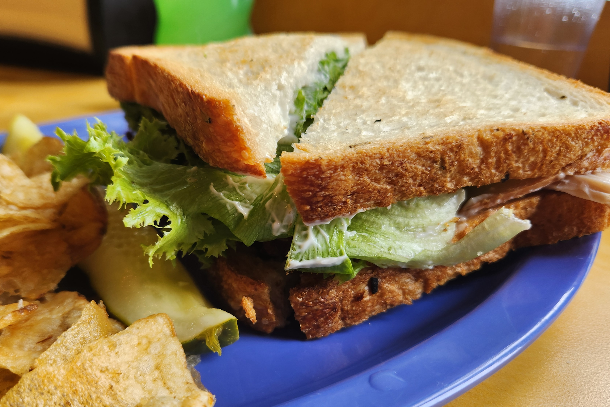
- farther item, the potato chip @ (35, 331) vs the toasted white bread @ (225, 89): The toasted white bread.
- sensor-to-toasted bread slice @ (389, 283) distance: 0.197 metres.
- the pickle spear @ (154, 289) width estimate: 0.023 metres.
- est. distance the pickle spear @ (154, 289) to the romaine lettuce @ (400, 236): 0.072 metres.
